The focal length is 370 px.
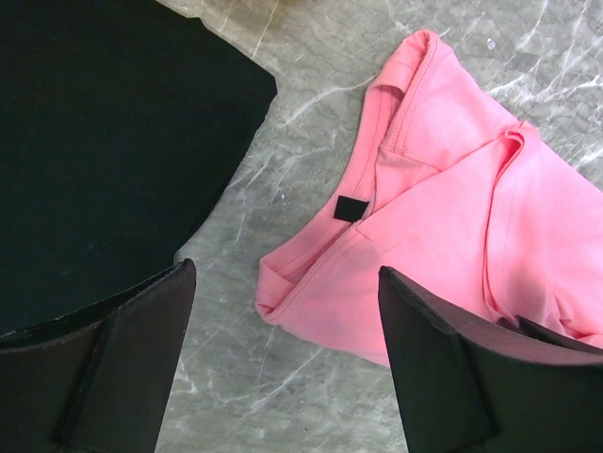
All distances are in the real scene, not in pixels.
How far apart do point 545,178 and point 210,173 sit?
0.25 metres

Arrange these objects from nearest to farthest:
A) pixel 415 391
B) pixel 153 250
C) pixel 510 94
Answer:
pixel 415 391, pixel 153 250, pixel 510 94

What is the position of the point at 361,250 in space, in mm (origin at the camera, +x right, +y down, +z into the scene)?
(43, 15, 259)

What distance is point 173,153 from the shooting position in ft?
0.67

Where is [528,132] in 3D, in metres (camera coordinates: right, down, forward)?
(0.163, -0.069, 0.261)

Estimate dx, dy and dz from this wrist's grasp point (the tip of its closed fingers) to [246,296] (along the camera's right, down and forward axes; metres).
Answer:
(-0.031, 0.028, 0.102)

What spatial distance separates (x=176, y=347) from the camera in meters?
0.13

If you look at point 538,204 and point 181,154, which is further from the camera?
point 538,204

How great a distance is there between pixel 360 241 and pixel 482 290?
4.29 inches

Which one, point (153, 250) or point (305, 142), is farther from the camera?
point (305, 142)

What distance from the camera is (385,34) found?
9.29 inches

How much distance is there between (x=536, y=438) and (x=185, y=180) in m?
0.19

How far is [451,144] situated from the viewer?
260 millimetres

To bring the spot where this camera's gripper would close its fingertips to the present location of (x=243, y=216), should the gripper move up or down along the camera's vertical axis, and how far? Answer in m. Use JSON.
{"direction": "up", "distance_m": 0.026}

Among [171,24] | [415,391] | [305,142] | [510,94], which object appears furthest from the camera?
[510,94]

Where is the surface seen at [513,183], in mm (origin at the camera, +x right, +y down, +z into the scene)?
(156, -33, 267)

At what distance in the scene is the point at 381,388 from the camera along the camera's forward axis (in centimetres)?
29.1

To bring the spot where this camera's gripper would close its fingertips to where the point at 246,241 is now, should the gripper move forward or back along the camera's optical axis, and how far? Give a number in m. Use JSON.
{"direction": "forward", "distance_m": 0.094}

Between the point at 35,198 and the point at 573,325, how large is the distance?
1.306 feet

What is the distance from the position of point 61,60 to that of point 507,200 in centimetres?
29.1

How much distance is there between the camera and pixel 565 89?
0.27 m

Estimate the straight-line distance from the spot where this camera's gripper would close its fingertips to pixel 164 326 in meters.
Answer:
0.05

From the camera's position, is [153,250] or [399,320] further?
[153,250]

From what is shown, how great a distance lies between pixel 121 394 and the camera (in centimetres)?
9.1

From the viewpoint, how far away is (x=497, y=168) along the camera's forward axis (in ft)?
0.86

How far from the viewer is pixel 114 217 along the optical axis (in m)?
0.21

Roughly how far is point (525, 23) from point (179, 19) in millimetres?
233
